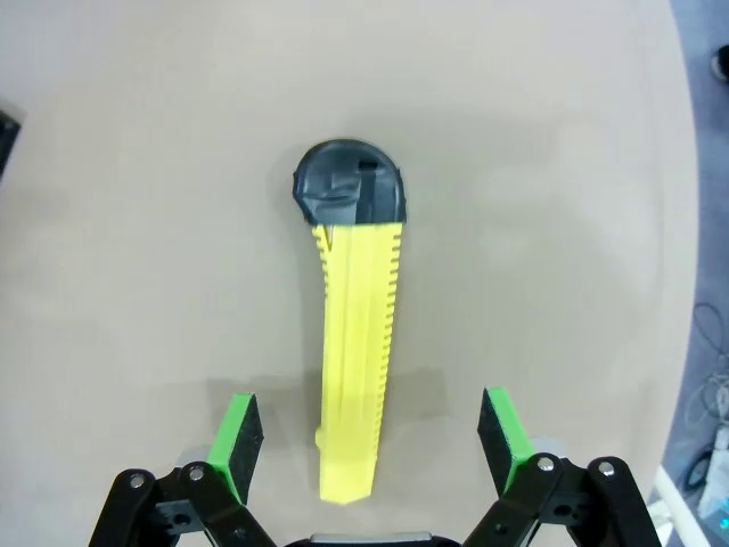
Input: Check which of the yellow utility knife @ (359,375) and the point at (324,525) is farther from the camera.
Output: The point at (324,525)
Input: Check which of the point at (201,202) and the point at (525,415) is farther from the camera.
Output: The point at (525,415)
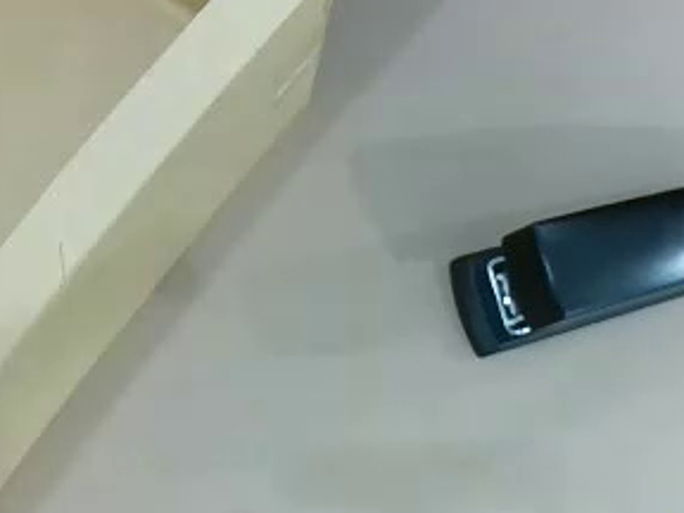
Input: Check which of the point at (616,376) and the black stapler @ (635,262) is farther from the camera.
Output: The point at (616,376)
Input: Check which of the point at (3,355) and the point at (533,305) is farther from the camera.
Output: The point at (533,305)
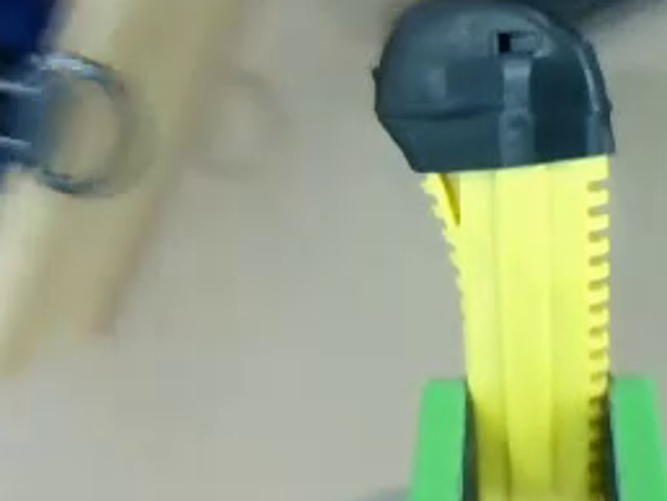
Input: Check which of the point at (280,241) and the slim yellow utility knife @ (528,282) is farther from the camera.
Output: The point at (280,241)
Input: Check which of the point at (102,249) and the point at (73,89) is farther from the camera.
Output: The point at (102,249)
